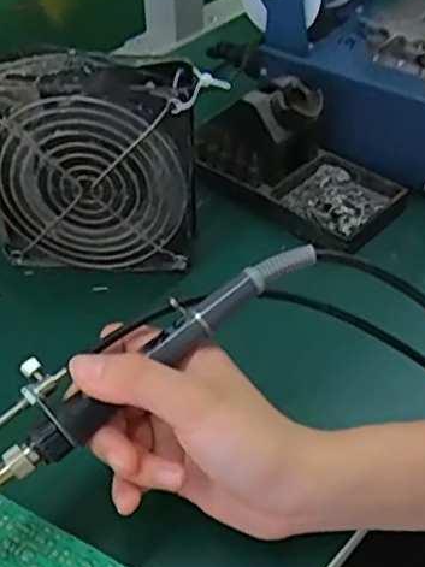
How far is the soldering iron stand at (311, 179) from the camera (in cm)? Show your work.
Opposite edges: (234, 102), (360, 247)
Real size: about 13.1 cm
Apparent size = sqrt((360 - 234)^2 + (247 - 102)^2) = 192 px
Focal length: about 720 px
Depth = focal length * real size / apparent size = 720 * 13.1 / 192 = 49.1 cm
